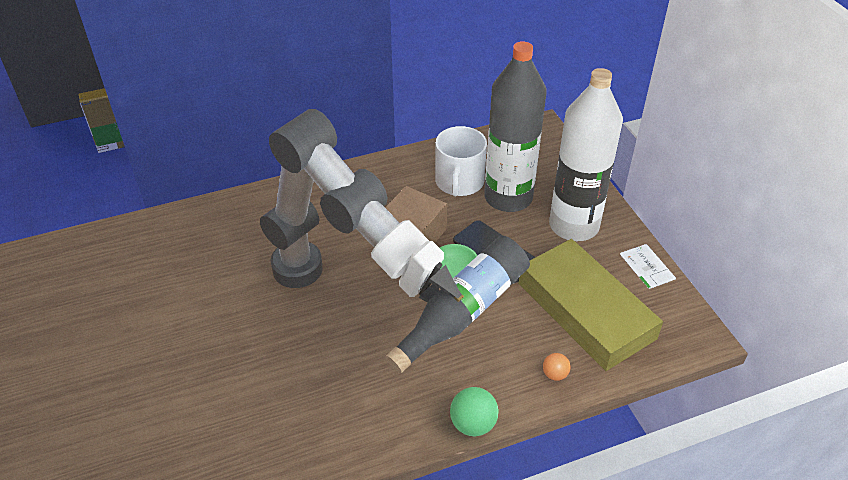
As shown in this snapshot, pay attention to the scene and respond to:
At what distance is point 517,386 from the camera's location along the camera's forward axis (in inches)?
47.60

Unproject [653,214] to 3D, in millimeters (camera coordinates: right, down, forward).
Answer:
(518, -58, 1862)

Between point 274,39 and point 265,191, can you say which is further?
point 274,39

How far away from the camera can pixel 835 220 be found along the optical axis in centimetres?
133.2

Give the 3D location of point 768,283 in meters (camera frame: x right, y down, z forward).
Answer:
(0.641, 0.081, 1.537)

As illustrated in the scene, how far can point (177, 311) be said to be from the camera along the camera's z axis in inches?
51.47

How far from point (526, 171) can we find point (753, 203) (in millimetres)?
450

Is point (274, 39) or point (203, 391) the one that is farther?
point (274, 39)

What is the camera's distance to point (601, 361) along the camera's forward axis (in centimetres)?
122.4

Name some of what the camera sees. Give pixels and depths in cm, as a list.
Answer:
- mug (460, 170): 144.7 cm
- box (590, 304): 125.6 cm

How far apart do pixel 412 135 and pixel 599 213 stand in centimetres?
174.1

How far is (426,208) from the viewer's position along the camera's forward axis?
1378 millimetres

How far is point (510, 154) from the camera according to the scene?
1.367 metres

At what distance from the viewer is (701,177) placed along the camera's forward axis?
5.414 feet

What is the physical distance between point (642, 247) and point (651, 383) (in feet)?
0.905

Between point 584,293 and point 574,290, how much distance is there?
0.62 inches

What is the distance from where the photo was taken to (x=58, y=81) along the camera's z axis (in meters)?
3.001

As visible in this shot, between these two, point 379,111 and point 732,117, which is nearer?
point 732,117
